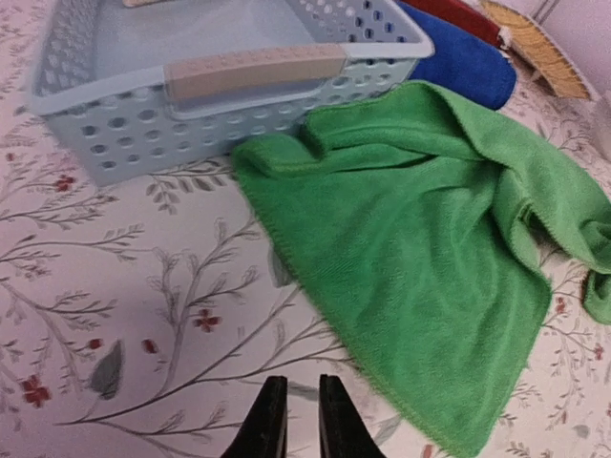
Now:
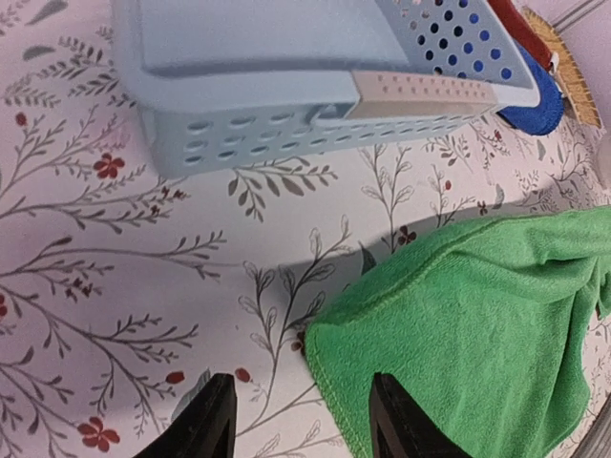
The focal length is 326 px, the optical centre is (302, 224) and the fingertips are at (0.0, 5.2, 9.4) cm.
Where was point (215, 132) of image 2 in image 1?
[104, 134]
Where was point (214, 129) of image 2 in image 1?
[102, 131]
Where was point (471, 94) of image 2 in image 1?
[302, 54]
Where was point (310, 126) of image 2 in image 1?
[180, 121]
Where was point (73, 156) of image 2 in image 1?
[41, 179]
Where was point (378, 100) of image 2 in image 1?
[185, 76]
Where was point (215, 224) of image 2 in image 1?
[134, 219]
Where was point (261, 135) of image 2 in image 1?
[146, 136]
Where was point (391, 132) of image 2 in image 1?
[286, 122]
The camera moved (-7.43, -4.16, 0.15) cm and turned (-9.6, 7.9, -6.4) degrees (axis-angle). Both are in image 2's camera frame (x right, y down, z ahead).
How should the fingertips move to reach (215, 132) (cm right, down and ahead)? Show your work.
Match in image 1: (104, 134)
Lens distortion: too large to triangulate
Depth by eye ≈ 10.6 cm
Right of the camera ≈ -3.0 cm
Down from the camera ≈ -3.2 cm
From the fingertips = (right, down, depth) - fingertips = (-3.0, -3.2, 10.6) - (0.0, 5.2, 9.4) = (-3.0, -8.4, 1.2) cm
Between the fingers? no
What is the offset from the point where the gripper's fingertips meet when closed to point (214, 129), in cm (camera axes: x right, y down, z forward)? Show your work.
Match in image 1: (102, 131)
Lens distortion: too large to triangulate
Depth by eye ≈ 10.4 cm
Right of the camera ≈ -3.0 cm
Down from the camera ≈ -3.2 cm
From the fingertips = (right, down, depth) - fingertips = (-3.0, -3.2, 10.4) - (0.0, 5.2, 9.4) = (-3.0, -8.4, 1.0) cm
Between the fingers? no
